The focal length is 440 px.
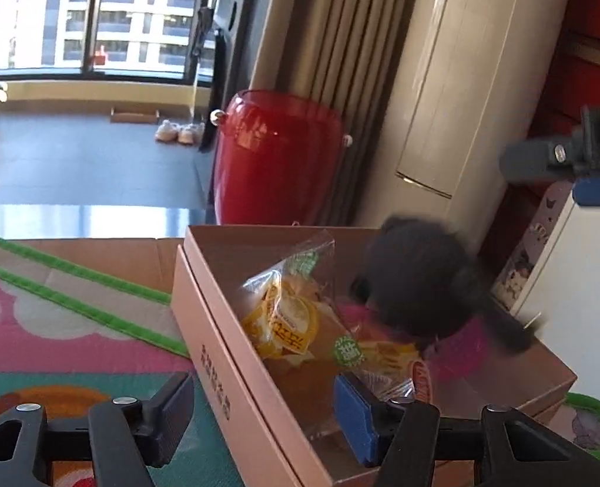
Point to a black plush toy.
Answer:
(424, 287)

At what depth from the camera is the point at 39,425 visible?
7.3 centimetres

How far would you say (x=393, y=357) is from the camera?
22.2cm

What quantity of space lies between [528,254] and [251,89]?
2.612ft

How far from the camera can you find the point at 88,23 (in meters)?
2.156

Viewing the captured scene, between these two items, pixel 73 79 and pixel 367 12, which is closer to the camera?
pixel 367 12

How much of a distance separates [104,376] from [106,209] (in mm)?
1374

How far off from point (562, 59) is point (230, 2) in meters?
1.081

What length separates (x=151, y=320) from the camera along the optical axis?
286 millimetres

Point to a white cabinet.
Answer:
(485,64)

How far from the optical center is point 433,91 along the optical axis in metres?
0.849

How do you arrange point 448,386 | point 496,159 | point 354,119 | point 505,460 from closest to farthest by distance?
point 505,460
point 448,386
point 496,159
point 354,119

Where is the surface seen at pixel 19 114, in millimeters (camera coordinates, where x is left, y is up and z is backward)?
(1586, 776, -2083)

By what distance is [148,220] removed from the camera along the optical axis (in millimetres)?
1470

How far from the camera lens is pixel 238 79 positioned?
1273 mm

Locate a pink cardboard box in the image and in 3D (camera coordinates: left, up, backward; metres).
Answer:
(226,356), at (0.035, -0.054, -0.204)

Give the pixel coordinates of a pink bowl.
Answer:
[461,345]

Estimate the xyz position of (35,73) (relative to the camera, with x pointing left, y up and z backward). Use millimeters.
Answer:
(1542, 1054, -2139)

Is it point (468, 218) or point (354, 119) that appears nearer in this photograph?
point (468, 218)

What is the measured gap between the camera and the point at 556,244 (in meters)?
0.735

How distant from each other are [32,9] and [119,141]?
1.137m

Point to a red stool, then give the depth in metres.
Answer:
[276, 157], 0.855 metres

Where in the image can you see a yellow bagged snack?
(291,321)
